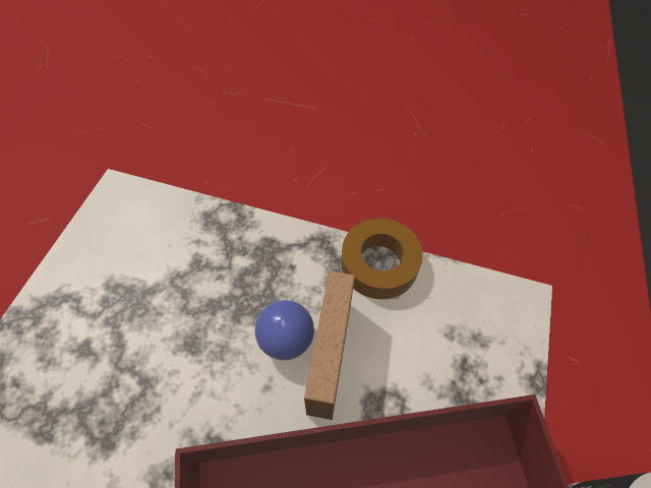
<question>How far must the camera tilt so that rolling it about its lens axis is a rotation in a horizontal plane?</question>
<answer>About 31 deg.</answer>
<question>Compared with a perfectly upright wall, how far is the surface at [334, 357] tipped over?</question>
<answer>About 89 deg.</answer>
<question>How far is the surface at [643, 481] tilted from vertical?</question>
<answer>About 0 deg.</answer>
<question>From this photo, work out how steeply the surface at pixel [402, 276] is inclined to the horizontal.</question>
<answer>About 0 deg.</answer>
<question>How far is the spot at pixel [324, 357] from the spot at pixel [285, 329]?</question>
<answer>About 3cm.</answer>
